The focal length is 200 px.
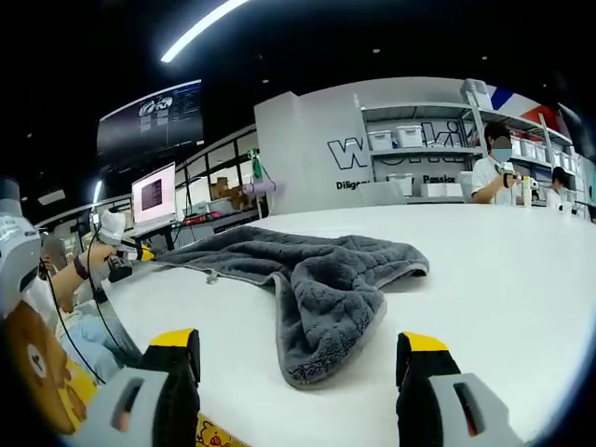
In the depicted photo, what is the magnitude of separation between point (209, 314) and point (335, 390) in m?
0.19

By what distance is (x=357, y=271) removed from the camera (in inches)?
8.34

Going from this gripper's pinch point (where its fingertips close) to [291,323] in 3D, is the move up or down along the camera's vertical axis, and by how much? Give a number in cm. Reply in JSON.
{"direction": "down", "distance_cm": 2.4}

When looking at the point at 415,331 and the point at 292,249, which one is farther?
the point at 292,249

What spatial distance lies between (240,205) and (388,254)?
3.01 m

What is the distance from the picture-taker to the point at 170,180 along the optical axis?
0.68 metres

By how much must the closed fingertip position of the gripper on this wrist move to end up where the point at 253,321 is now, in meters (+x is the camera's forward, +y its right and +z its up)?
(0.082, -0.064, -0.039)

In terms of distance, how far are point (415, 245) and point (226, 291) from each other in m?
0.38

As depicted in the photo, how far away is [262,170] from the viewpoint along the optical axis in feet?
8.61

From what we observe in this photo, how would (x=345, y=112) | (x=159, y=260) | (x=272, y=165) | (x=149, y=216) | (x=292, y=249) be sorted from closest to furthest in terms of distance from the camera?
(x=292, y=249), (x=159, y=260), (x=149, y=216), (x=345, y=112), (x=272, y=165)

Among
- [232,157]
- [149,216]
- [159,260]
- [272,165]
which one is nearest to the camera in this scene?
[159,260]

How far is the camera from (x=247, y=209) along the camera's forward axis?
2913 millimetres

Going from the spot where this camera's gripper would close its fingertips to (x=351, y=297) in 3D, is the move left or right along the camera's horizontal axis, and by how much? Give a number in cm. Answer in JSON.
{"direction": "right", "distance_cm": 2.8}

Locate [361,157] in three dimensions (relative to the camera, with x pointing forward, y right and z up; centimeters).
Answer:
(252.7, 88.2, 117.5)

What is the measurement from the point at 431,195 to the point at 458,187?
0.37 m

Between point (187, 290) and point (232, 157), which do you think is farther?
point (232, 157)

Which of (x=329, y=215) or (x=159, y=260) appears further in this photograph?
(x=329, y=215)

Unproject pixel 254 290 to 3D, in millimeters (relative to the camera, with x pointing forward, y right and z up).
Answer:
(292, -69, -77)

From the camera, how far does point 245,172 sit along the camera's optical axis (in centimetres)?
391.3

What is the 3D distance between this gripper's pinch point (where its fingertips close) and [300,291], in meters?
0.05

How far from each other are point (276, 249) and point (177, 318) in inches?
7.67

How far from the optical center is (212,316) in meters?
0.23

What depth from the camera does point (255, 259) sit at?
0.35 m

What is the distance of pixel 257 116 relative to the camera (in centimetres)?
274.2

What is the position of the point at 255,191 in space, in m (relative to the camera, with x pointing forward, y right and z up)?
(2.472, -0.575, 0.640)

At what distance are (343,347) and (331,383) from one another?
0.118 ft

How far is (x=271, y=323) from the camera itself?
0.20 metres
